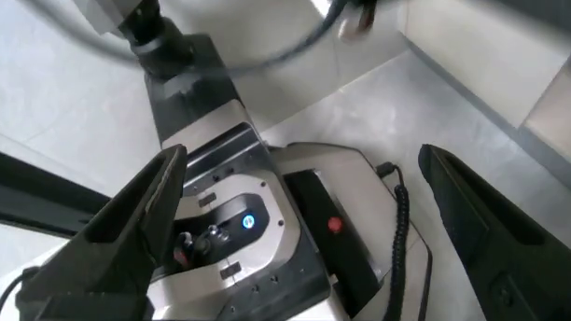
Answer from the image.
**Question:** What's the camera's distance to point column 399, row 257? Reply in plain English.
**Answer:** Point column 399, row 257 sits about 24.2 in away.

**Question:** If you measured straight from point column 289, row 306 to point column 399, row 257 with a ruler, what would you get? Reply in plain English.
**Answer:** roughly 11.9 in

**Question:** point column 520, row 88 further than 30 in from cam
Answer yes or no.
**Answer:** no

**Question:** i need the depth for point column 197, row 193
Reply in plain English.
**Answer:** About 19.6 in from the camera.

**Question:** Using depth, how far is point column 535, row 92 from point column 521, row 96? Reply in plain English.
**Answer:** Best guess: 1.4 in.

